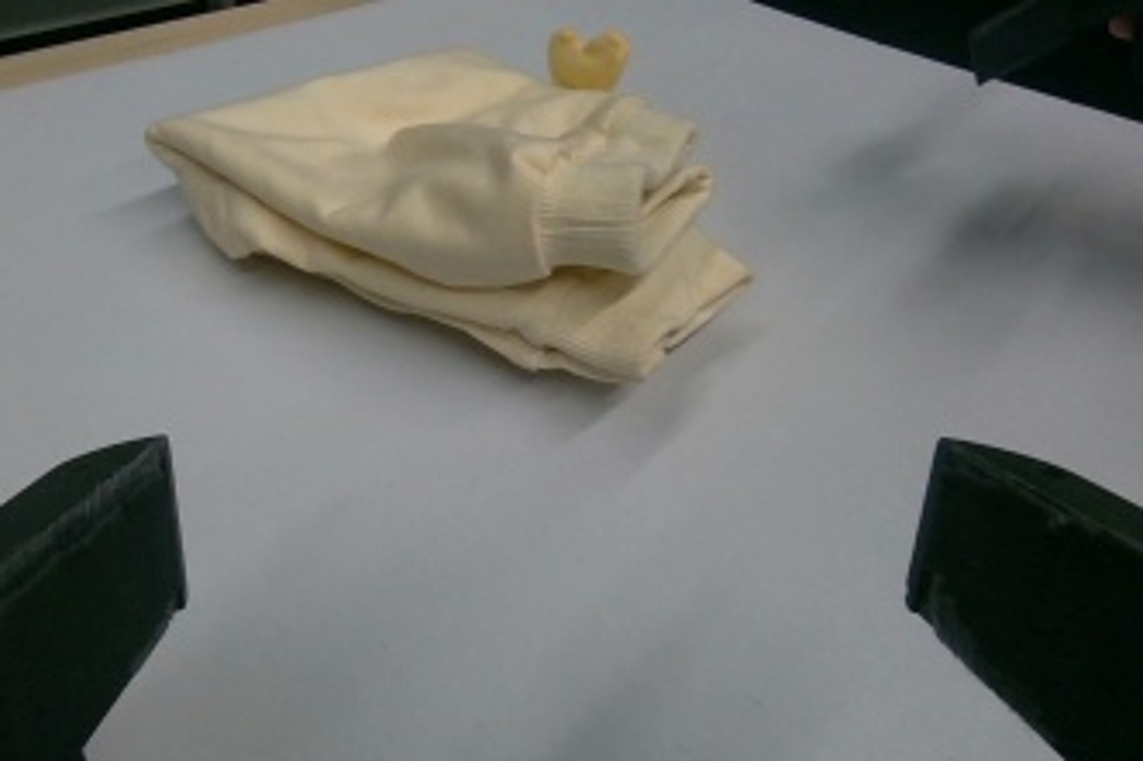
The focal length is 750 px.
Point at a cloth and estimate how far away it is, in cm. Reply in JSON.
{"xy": [480, 194], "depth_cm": 21.7}
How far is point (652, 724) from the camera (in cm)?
17.6
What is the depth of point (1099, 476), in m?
0.245
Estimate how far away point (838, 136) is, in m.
0.408
